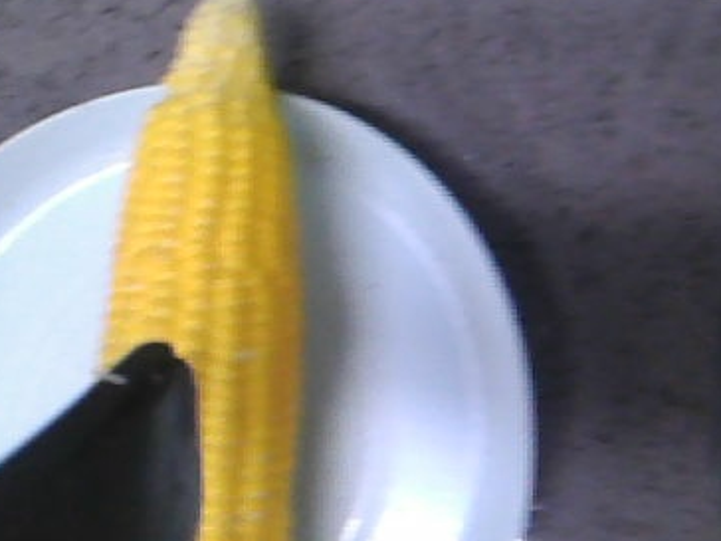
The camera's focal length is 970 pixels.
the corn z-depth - 0.22 m
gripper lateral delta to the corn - 0.06 m left
